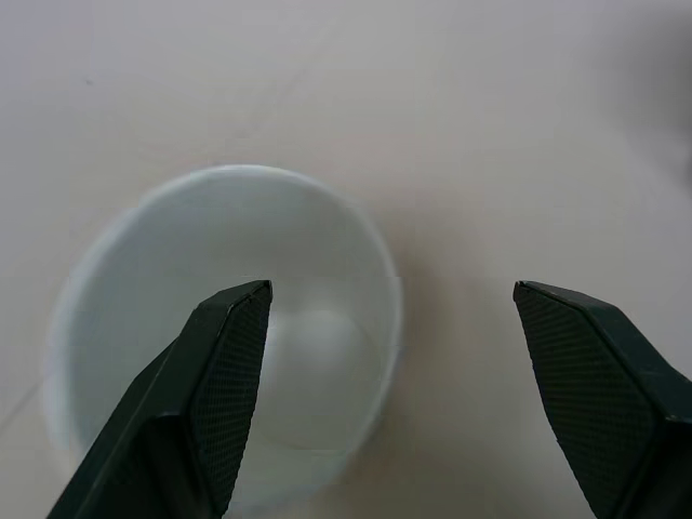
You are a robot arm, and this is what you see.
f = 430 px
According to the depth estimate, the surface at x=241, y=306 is 8.0 cm from the camera.
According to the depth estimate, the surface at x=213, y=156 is 22.9 cm from the camera.
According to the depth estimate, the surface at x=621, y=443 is 6.5 cm from the camera.
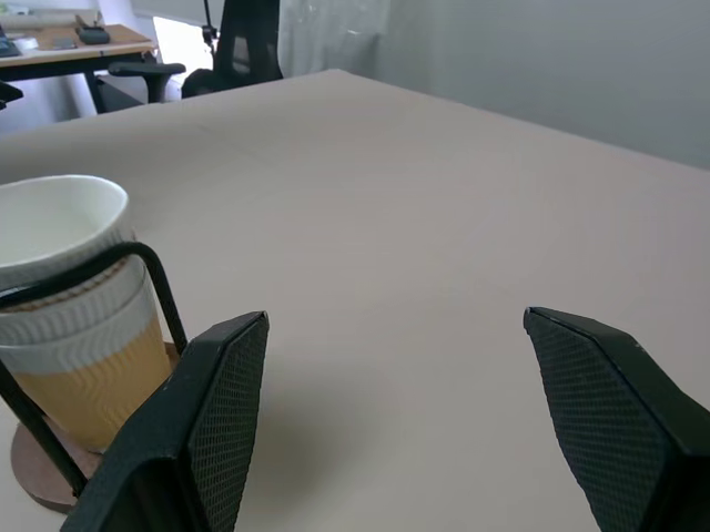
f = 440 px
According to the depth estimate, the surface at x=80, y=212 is 19.3 cm from the camera.
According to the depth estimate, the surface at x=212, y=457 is 6.6 cm from the camera.
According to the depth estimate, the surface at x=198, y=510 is 6.2 cm from the camera.
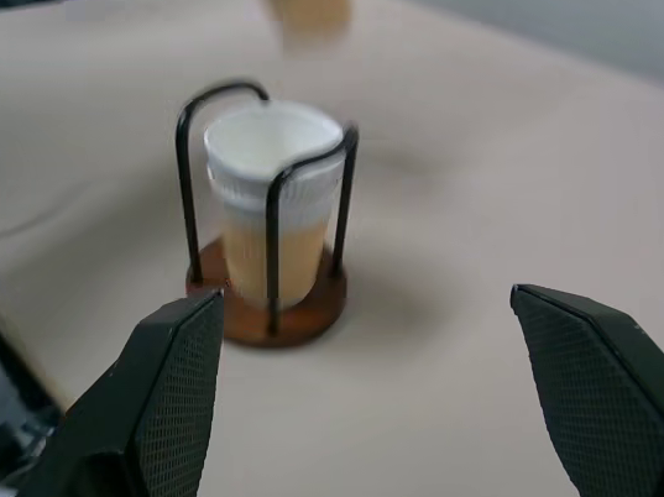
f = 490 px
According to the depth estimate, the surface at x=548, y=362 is 9.1 cm from the camera.
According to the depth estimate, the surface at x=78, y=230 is 35.4 cm from the camera.
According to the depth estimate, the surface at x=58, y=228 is 35.5 cm from the camera.
